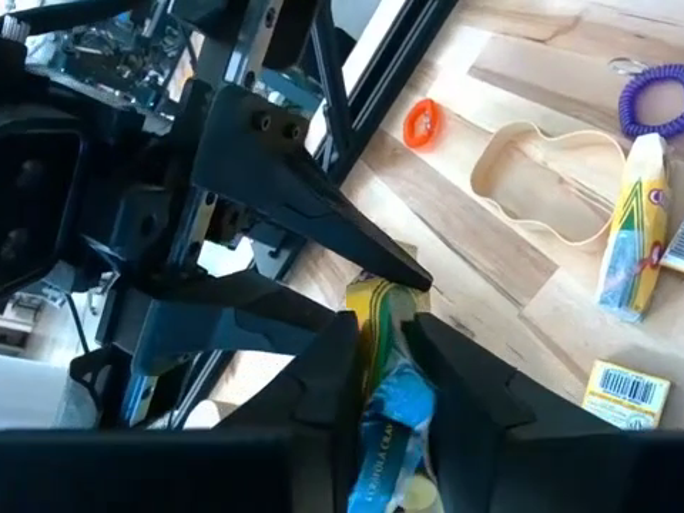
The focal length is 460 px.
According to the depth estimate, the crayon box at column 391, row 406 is nine centimetres from the camera.
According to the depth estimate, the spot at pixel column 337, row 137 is fifty-four centimetres from the camera.
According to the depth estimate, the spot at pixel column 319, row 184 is fifteen centimetres from the camera.
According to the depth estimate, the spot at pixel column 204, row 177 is fourteen centimetres from the camera.
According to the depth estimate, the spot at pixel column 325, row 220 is fourteen centimetres from the camera.
